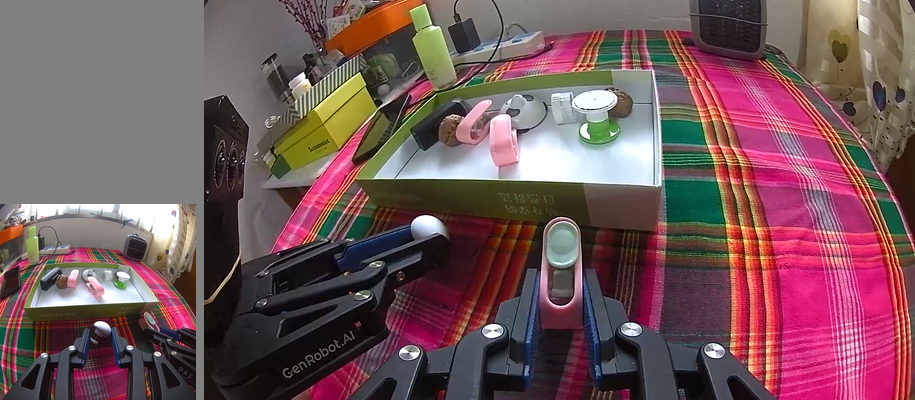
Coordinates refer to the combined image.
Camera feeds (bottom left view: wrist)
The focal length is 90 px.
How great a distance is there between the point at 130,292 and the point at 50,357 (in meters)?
0.212

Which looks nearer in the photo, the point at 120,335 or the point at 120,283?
the point at 120,335

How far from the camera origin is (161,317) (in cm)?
17.9

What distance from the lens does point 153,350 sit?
4.92 inches

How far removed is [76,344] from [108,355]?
0.059 meters

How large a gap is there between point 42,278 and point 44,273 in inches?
1.48

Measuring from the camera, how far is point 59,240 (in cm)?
46.2

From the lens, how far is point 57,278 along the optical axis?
0.651ft

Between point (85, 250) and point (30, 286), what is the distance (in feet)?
1.111

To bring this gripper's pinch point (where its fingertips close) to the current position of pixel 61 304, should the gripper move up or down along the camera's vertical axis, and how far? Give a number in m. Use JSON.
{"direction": "up", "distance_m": 0.036}

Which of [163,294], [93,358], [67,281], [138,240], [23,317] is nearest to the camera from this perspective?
[93,358]

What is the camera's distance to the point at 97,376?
9.2 cm

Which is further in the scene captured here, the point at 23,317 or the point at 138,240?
the point at 138,240

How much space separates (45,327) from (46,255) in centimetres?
36.1

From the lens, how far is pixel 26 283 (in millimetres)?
196

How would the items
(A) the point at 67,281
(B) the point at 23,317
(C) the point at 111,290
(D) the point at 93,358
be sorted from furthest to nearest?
(C) the point at 111,290 → (A) the point at 67,281 → (B) the point at 23,317 → (D) the point at 93,358

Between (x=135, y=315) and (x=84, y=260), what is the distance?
0.254m

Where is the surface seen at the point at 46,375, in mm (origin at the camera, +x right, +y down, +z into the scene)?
(-39, 54, 46)

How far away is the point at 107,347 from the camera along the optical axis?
124mm

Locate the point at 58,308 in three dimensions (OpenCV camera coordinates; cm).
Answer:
(-5.3, 0.8, 11.8)

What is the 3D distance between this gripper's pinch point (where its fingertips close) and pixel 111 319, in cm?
3.8

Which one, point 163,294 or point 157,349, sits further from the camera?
point 163,294

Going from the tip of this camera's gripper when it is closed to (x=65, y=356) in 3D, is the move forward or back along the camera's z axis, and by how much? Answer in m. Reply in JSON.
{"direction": "back", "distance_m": 0.064}

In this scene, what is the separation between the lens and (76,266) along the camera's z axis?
0.736 feet

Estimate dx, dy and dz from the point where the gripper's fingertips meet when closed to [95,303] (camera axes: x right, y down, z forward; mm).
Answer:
(-8, -39, 50)

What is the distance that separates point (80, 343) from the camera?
0.278 ft

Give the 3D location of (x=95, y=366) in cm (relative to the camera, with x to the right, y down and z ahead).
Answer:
(-0.4, 8.6, 10.2)
